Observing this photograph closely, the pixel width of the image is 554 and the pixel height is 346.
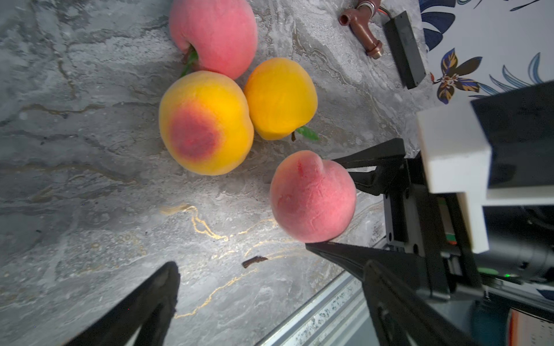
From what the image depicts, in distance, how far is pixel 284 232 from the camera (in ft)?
0.817

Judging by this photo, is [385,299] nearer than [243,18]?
Yes

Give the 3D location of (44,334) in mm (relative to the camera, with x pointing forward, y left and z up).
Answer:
(139, 164, -115)

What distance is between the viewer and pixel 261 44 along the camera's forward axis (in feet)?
0.810

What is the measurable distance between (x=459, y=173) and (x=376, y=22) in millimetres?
427

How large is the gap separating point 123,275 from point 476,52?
2.698 ft

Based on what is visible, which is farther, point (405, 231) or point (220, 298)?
point (220, 298)

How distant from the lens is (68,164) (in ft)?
0.491

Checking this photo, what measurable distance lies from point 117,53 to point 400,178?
0.286m

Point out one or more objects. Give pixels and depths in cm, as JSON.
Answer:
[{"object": "pink peach", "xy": [214, 36], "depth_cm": 15.3}, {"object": "pink-red peach", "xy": [309, 195], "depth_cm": 15.0}, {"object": "table", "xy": [90, 179], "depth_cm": 15.6}, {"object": "yellow peach", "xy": [205, 123], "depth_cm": 13.7}]

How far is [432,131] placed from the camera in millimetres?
99

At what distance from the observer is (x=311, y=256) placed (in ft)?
0.889

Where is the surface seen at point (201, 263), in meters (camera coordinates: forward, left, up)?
(0.196, 0.072, -0.095)

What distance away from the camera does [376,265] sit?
0.296 ft

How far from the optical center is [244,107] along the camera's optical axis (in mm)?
162

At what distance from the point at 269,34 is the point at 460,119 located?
23.2 centimetres

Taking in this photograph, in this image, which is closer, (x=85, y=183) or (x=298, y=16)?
(x=85, y=183)

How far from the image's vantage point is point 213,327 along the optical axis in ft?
0.652
